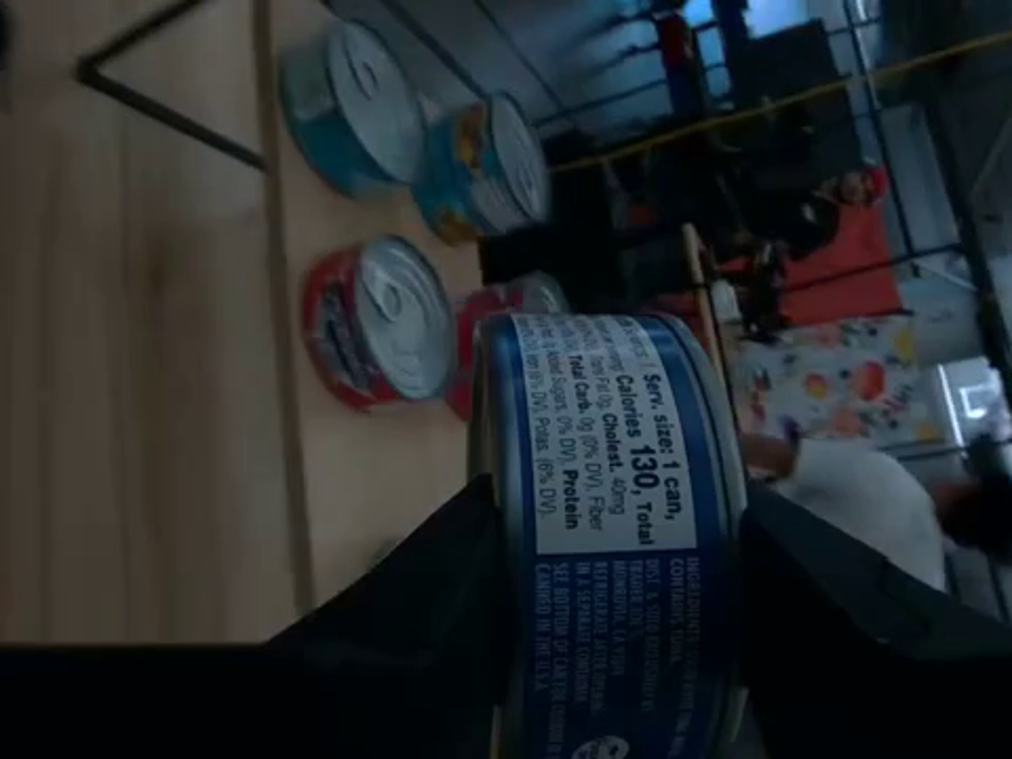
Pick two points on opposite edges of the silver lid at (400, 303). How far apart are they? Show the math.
Actual size ≈ 7.9 cm
Edge pixels: (377, 240), (433, 395)
Size in pixels = √((433 − 377)² + (395 − 240)²) = 165 px
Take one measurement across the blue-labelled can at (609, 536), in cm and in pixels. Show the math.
Actual size ≈ 3.0 cm
Edge pixels: (507, 536), (734, 536)
Size in pixels = 734 − 507 = 227 px
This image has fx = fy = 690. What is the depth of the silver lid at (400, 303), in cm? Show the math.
Depth = focal length × actual size ÷ size in pixels = 690 × 7.9 ÷ 165 = 33.0 cm
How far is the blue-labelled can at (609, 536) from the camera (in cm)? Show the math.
Depth = focal length × actual size ÷ size in pixels = 690 × 3.0 ÷ 227 = 9.1 cm
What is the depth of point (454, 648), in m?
0.066
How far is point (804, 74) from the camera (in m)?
2.732
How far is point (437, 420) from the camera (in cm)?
40.2
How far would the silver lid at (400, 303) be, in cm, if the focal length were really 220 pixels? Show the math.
Depth = focal length × actual size ÷ size in pixels = 220 × 7.9 ÷ 165 = 10.5 cm
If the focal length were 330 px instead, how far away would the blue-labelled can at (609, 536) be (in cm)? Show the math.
Depth = focal length × actual size ÷ size in pixels = 330 × 3.0 ÷ 227 = 4.4 cm
